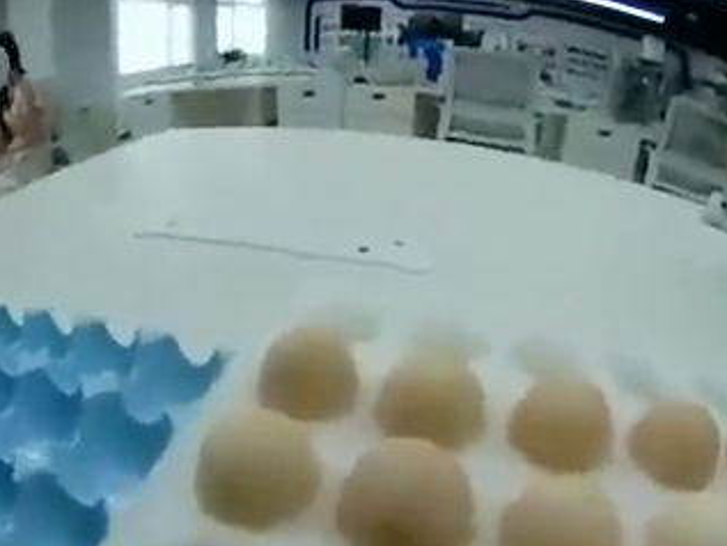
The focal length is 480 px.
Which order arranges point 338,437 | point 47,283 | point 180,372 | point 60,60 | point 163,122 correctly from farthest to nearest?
point 60,60 → point 163,122 → point 47,283 → point 180,372 → point 338,437

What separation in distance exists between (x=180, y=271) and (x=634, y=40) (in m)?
7.154

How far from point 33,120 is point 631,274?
2334mm

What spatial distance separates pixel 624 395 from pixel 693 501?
0.057 m

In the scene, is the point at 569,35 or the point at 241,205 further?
the point at 569,35

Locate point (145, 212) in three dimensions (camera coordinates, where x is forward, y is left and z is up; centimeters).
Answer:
(51.0, 24.6, 7.9)

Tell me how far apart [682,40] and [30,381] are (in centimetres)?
725.1

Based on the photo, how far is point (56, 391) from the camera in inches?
7.39

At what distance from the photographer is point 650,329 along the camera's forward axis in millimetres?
319

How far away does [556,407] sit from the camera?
16.6cm

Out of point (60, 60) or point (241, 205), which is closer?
point (241, 205)

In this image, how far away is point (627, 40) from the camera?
5.419 metres

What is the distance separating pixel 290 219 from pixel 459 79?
2112 mm

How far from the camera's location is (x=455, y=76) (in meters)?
2.285

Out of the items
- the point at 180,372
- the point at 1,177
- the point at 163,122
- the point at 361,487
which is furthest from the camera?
the point at 163,122

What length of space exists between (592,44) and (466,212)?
22.253ft

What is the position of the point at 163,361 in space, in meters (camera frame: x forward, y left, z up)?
(0.220, 0.098, -0.040)

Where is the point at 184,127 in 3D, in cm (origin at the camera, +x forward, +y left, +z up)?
(304.3, 119.5, 104.4)

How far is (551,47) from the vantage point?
589.5cm

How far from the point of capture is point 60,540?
0.420 feet

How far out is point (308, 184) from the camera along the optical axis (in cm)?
59.4

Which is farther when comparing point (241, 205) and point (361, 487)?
point (241, 205)

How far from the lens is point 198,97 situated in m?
3.089
